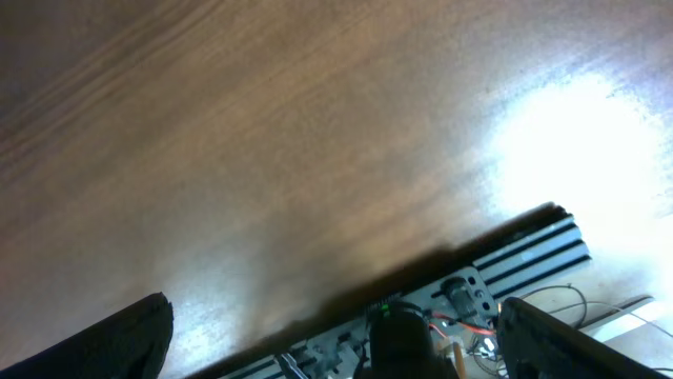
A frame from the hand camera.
Distance, the surface at (364, 147) to the surface at (615, 247)? ~28 cm.
Distance, the surface at (130, 37) to the surface at (463, 327)? ~42 cm.
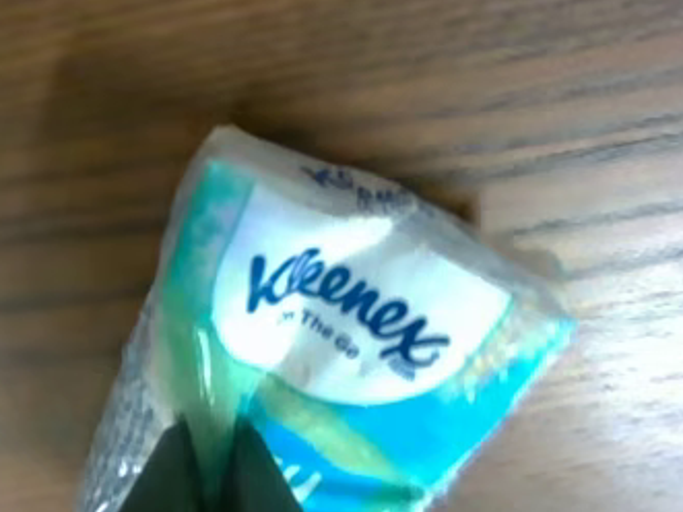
Distance, the surface at (549, 131) to the surface at (267, 327)? ~6 cm.
Distance, the surface at (407, 405) to the surface at (675, 411)? ~7 cm.
